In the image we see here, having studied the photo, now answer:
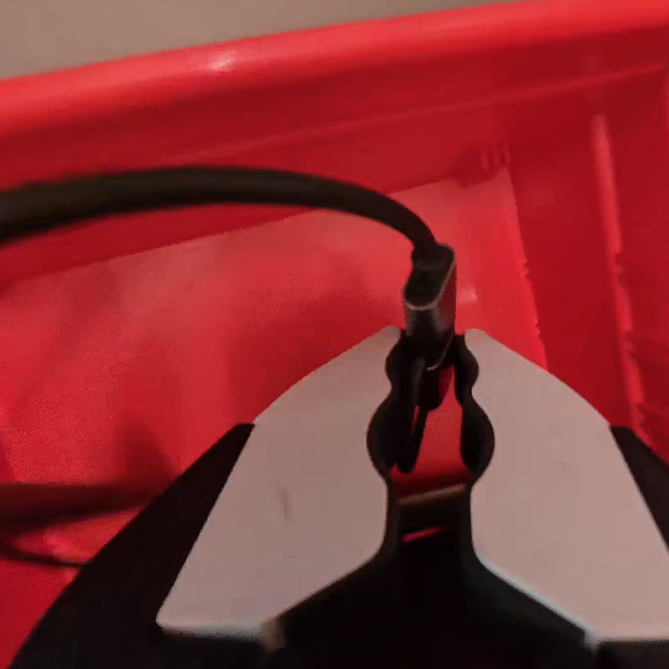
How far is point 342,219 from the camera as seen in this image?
184 millimetres

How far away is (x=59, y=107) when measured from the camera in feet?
0.271

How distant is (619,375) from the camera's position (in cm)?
15.4

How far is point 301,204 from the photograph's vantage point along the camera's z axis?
0.085 metres

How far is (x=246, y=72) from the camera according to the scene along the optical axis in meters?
0.084

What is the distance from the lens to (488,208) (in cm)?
18.9

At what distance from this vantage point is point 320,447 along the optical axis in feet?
0.294

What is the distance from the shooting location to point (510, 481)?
77 mm
